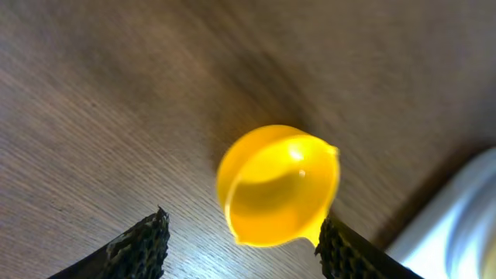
Q: You're trying to reach the scoop at (277, 173). Move left or right?
A: Going by the photo, right.
Q: How much does the wrist need to advance for the fingertips to be even with the scoop at (277, 173)? A rough figure will do.
A: 60 mm in the pointing direction.
